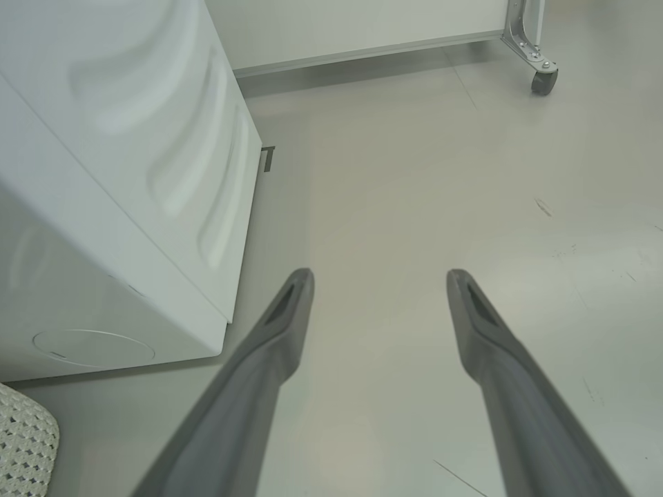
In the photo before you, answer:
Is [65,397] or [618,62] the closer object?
[65,397]

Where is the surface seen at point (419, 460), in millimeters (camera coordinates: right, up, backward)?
(89, -219, -326)

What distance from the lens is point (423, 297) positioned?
0.45 metres

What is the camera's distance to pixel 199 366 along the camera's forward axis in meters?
0.45

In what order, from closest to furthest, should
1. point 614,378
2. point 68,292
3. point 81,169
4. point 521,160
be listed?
point 81,169, point 68,292, point 614,378, point 521,160

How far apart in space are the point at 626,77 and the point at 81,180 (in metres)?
1.02

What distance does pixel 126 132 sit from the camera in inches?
12.74

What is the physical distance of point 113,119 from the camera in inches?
12.18

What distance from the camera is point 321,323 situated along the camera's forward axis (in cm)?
46.0

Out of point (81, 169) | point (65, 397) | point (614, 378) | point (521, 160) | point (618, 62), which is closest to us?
point (81, 169)

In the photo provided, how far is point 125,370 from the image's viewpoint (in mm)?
463

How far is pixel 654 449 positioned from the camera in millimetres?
280

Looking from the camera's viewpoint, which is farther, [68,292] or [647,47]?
[647,47]

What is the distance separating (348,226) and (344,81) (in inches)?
22.08

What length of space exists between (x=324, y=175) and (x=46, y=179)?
0.49 metres

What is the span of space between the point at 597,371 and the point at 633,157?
430mm

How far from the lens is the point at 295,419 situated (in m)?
0.38

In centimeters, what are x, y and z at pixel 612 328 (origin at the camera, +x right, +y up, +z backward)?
(33.5, -9.5, -36.6)

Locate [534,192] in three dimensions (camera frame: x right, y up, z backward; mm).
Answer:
(334, 94, -539)

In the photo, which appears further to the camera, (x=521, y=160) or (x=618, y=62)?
(x=618, y=62)

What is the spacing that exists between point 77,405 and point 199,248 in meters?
0.27

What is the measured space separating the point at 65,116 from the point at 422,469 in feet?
1.40

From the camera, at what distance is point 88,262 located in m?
0.27
